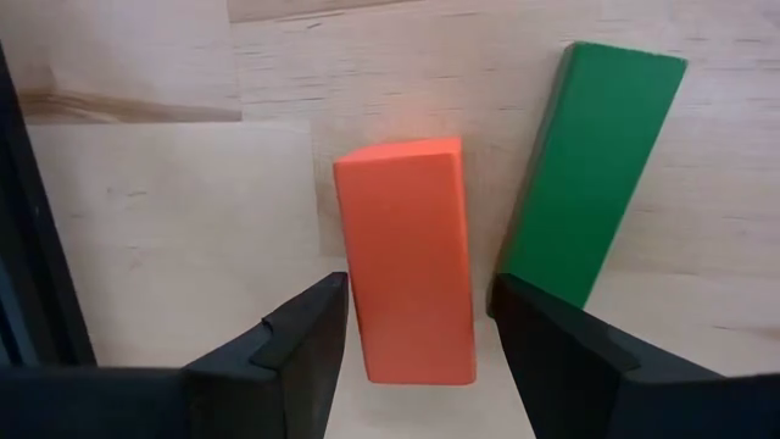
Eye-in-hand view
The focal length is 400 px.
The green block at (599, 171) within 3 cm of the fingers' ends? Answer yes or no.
No.
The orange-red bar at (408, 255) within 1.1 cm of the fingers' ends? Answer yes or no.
No.
